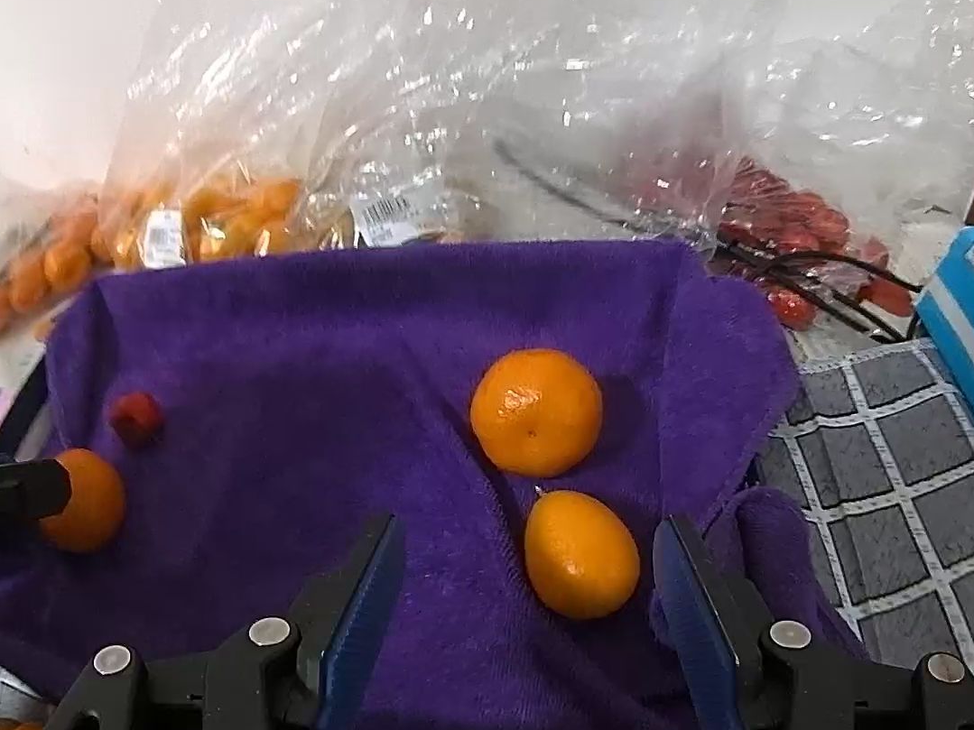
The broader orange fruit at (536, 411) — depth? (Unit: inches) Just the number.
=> 6.7
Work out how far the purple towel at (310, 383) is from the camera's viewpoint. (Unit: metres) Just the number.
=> 0.225
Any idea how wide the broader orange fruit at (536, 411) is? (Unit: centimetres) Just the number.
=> 4.3
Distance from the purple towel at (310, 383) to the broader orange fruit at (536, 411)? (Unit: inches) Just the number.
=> 4.3
